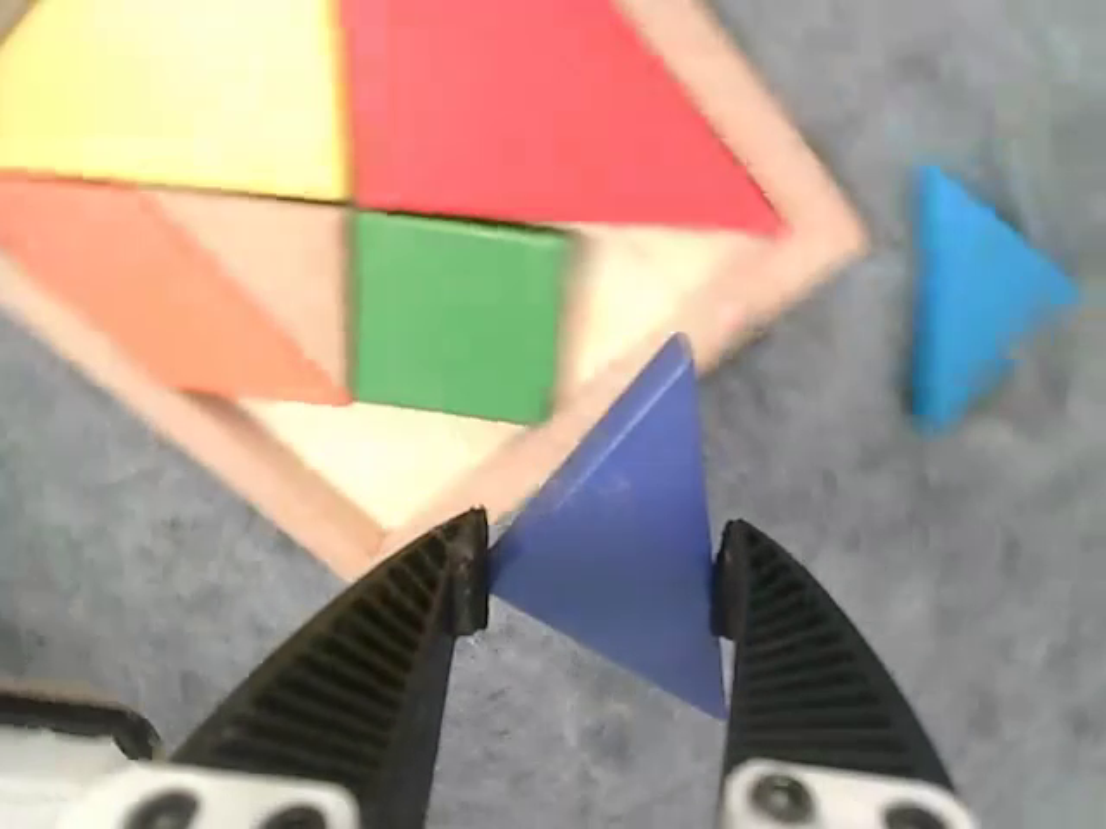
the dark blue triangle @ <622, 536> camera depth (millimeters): 118
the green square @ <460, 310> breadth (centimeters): 3.7
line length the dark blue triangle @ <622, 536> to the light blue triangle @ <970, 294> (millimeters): 77
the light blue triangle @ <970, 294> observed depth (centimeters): 13.9
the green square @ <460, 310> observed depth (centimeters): 14.0
